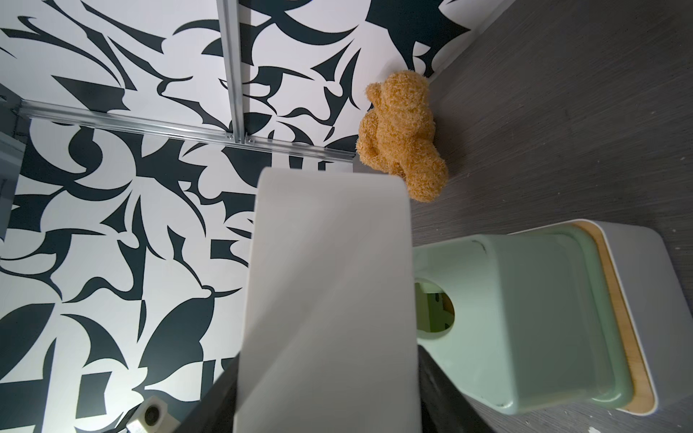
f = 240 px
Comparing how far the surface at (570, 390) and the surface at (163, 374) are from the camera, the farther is the surface at (163, 374).
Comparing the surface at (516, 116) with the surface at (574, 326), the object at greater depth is the surface at (516, 116).
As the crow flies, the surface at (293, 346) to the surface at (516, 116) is 42.1 cm.
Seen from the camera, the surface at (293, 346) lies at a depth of 7.7 cm.
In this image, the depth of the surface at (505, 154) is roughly 35.9 cm.
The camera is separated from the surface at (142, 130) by 72.1 cm.
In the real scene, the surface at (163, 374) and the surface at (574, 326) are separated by 86.8 cm, point to point.
